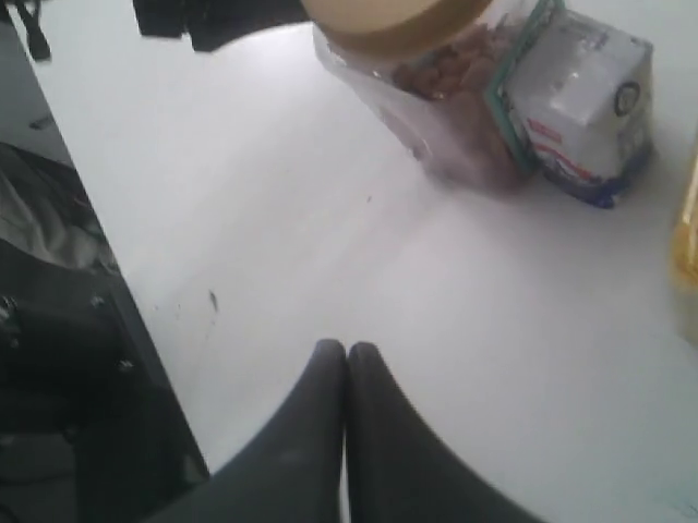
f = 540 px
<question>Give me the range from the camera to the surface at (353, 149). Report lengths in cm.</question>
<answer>40.9 cm.</answer>
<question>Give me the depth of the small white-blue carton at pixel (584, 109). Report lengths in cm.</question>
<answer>22.1 cm.</answer>
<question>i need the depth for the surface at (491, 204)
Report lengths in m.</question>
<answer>0.339 m.</answer>
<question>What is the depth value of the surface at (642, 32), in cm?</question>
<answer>32.4 cm.</answer>
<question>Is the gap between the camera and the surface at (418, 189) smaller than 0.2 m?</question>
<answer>No.</answer>
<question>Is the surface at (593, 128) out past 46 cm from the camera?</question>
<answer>No.</answer>
